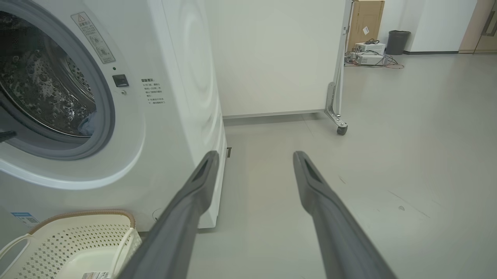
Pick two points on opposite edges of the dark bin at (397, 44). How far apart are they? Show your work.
Real span ≈ 26.5 cm
Endpoints: (395, 54), (400, 31)
Span in the image = √((400 - 395)² + (54 - 31)²) = 24 px
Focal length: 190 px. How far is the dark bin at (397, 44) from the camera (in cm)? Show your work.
Distance from the camera = focal length × real span / span in the image = 190 × 26.5 / 24 = 209.8 cm
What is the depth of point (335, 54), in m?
0.939
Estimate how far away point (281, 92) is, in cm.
102.6
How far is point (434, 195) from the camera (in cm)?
64.0
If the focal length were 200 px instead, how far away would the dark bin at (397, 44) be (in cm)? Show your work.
Distance from the camera = focal length × real span / span in the image = 200 × 26.5 / 24 = 220.8 cm
